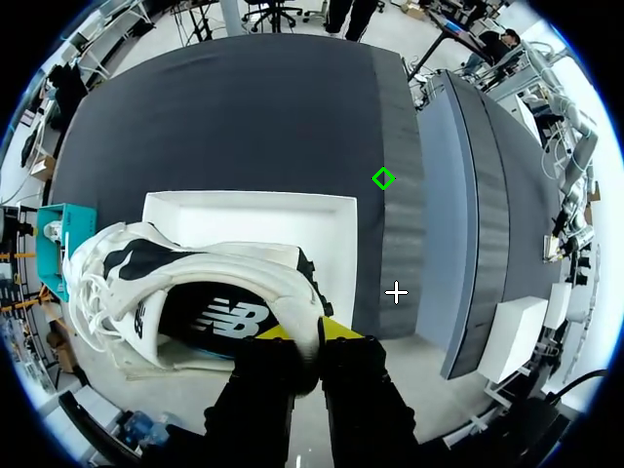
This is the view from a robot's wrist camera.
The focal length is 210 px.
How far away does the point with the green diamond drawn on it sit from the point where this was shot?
It's about 46.7 centimeters away.
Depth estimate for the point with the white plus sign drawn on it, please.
Its depth is about 46.9 centimeters.
